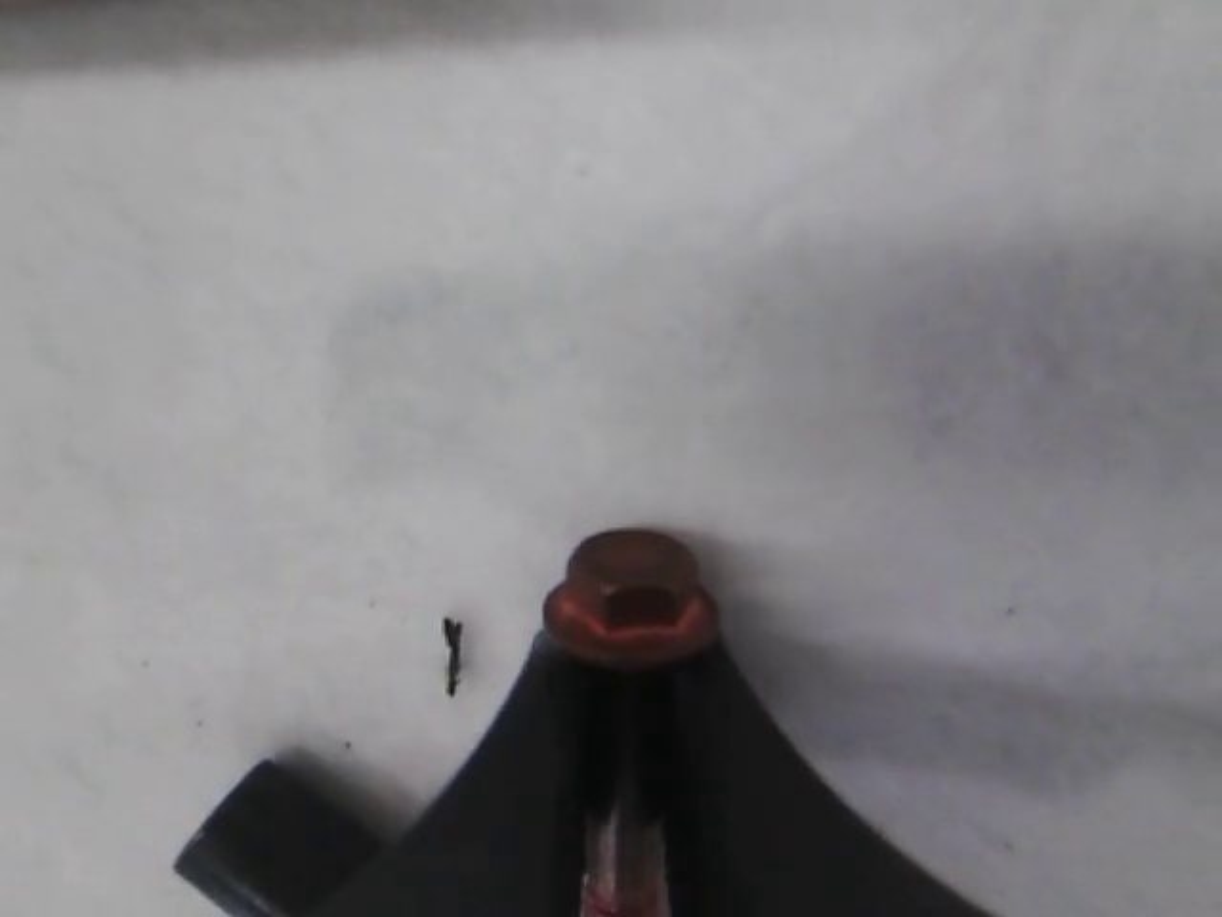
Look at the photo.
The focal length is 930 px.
The rusty brown bolt is roughly 19 millimetres across.
